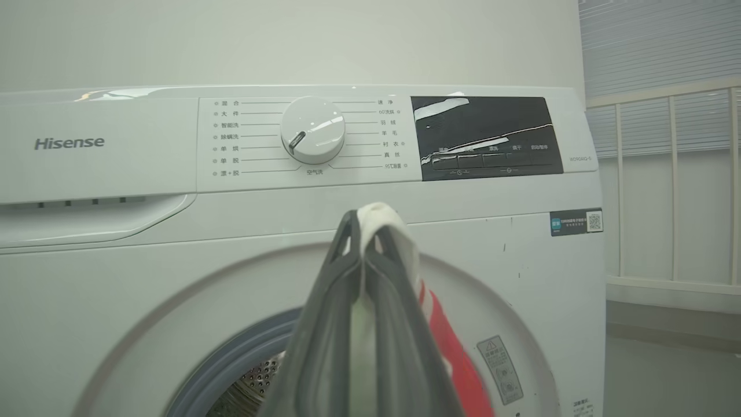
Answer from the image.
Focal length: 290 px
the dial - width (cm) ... 5
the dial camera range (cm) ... 24
